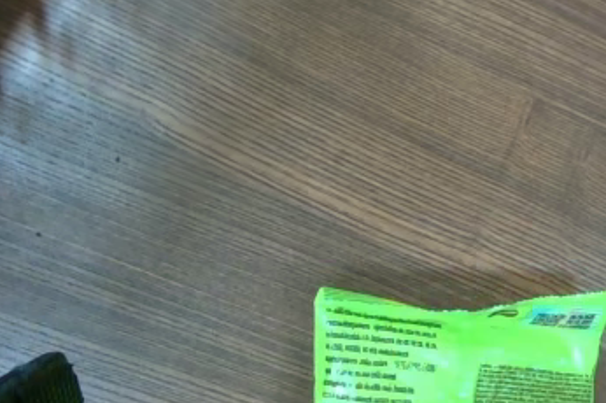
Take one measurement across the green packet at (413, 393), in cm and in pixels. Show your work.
Real size ≈ 12.8 cm
Endpoints: (313, 392), (592, 395)
Size in pixels = √((592 - 313)² + (395 - 392)²) = 279 px
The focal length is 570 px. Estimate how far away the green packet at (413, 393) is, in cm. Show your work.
Depth = focal length × real size / size in pixels = 570 × 12.8 / 279 = 26.2 cm
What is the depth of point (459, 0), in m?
0.290
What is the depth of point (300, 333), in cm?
25.4
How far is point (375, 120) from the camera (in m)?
0.274
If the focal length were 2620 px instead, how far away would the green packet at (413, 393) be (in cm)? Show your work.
Depth = focal length × real size / size in pixels = 2620 × 12.8 / 279 = 120.2 cm
